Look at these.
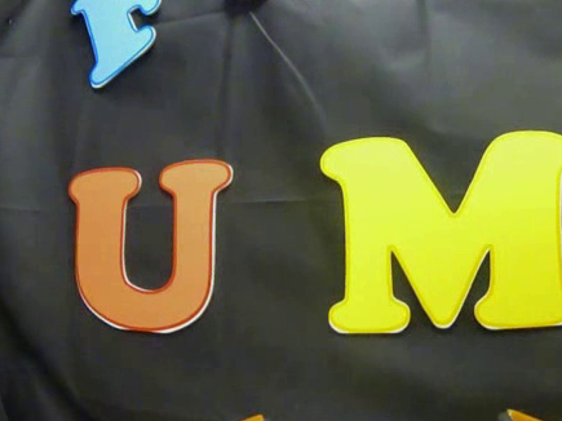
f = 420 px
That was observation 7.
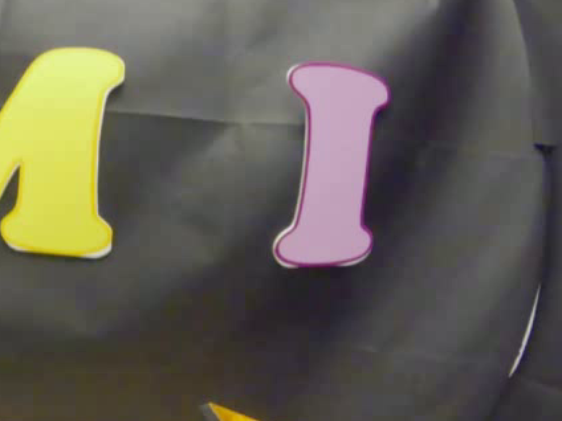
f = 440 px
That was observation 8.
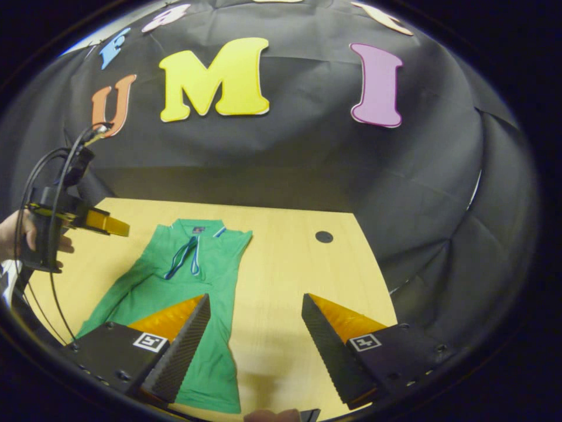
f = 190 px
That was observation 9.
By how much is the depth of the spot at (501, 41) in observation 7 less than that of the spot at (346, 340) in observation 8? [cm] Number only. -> 15.3
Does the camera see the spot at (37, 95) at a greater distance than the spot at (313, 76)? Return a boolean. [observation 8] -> False
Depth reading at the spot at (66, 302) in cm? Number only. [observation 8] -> 47.7
